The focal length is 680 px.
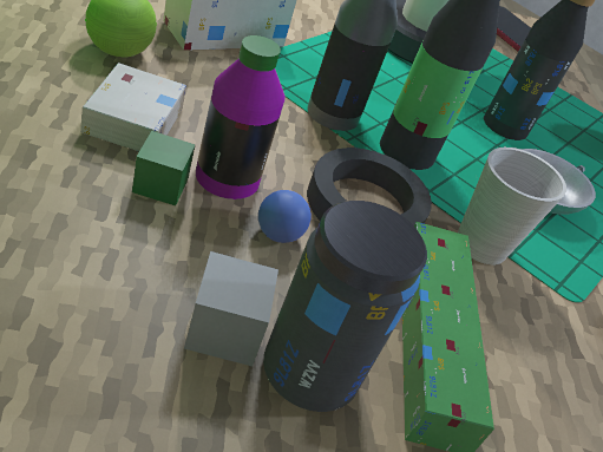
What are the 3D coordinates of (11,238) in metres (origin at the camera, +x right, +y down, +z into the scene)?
(-0.210, 0.009, 0.487)

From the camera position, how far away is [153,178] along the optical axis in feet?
1.78

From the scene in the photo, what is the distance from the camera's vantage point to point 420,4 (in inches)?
33.16

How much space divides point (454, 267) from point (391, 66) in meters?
0.37

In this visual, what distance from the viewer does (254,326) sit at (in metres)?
0.44

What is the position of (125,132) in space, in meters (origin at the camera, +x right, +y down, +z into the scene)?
(-0.152, -0.081, 0.585)

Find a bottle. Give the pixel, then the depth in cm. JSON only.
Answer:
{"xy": [241, 122], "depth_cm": 53.1}

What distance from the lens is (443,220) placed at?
2.112 ft

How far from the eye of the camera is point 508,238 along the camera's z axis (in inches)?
23.03

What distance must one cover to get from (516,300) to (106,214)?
34.7cm

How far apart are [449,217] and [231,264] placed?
0.27 metres

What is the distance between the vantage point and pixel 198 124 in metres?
0.65

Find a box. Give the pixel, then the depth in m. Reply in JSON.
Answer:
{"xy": [132, 106], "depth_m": 0.594}

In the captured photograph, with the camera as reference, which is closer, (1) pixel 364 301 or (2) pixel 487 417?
(1) pixel 364 301

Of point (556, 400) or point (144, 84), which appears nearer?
point (556, 400)

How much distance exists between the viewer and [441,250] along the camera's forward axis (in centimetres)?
55.1

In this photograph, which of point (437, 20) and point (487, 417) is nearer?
point (487, 417)

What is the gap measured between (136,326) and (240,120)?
0.18 m

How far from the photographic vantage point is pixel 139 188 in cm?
55.3
